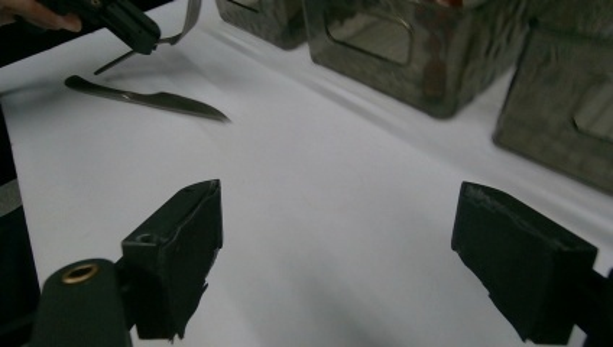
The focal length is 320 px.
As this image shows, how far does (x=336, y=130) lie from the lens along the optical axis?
0.760 ft

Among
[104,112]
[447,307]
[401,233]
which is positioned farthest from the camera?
[104,112]

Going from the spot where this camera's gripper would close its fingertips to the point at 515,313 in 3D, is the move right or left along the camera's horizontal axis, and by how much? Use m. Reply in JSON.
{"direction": "right", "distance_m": 0.040}

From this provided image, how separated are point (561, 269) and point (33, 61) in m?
0.56

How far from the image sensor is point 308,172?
209 millimetres

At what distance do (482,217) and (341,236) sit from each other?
9.7 cm

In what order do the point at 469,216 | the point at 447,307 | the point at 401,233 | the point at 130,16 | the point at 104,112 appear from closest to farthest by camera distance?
the point at 469,216 → the point at 447,307 → the point at 401,233 → the point at 130,16 → the point at 104,112

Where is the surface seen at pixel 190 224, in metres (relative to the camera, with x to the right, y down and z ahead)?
(-0.027, 0.012, 0.073)

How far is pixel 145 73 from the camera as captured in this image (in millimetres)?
345

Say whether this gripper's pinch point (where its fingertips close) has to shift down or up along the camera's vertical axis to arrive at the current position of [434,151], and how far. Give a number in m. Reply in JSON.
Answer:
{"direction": "up", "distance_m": 0.021}

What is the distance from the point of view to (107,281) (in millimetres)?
58

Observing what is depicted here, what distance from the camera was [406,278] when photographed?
0.500 ft

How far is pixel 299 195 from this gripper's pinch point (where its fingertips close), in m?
0.09

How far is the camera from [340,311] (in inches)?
5.82

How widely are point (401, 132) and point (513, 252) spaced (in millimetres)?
155

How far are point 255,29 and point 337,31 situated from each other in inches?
5.30

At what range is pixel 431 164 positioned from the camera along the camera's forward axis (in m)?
0.20

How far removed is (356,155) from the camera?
8.35 inches

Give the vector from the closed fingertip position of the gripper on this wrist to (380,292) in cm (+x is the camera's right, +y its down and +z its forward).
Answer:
(2.7, 5.1, 3.8)

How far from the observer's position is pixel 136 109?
0.977 feet

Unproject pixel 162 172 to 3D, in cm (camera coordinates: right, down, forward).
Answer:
(-10.7, -0.1, 23.4)

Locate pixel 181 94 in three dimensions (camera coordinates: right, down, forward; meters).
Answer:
(-0.120, -0.076, 0.301)

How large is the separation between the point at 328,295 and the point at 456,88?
5.97 inches

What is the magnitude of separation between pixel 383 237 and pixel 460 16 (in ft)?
0.41

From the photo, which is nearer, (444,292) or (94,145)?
(444,292)

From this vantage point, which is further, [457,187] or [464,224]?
[457,187]

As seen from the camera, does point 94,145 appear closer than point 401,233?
No
